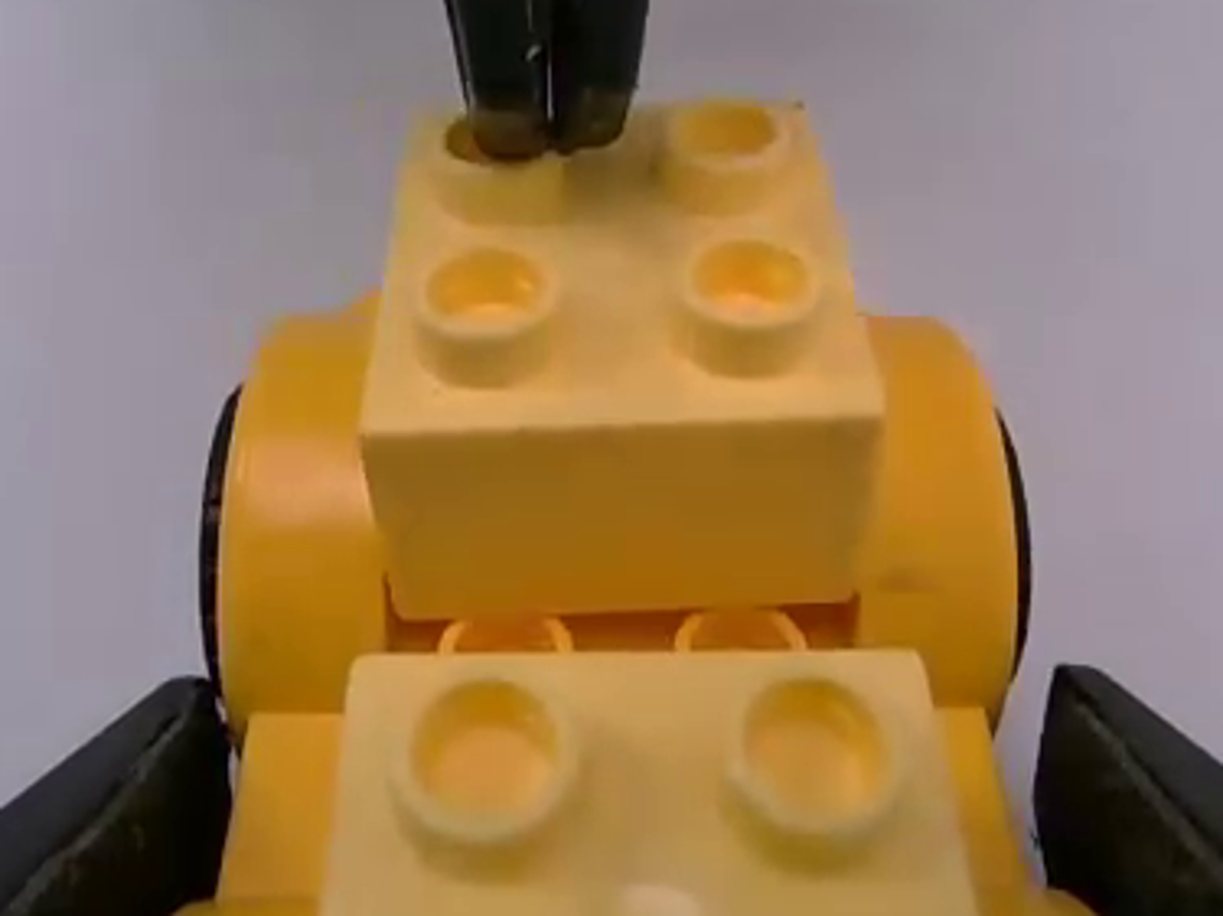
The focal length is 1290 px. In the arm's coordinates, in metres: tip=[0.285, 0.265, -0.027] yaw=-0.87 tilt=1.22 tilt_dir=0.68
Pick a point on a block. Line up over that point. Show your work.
Block: at (621, 477)
Going straight down, the gripper lands at: (639, 747)
Error right in the image: about -0.003 m
Error up in the image: about 0.006 m
Image right, in the arm's axes = (cos(yaw), sin(yaw)) = (cos(-0.87), sin(-0.87)) = (0.645, -0.764)
Image up, in the arm's axes = (-sin(yaw), cos(yaw)) = (0.764, 0.645)
Move = error right * image right + error up * image up = -0.003 * (0.645, -0.764) + 0.006 * (0.764, 0.645) = (0.003, 0.006) m
New position = tip + move = (0.285, 0.265) + (0.003, 0.006) = (0.288, 0.271) m
Length of the move = sqrt(0.003^2 + 0.006^2) = 0.007 m
Already lined up (within 0.02 m)? 0.007 < 0.02, so yes
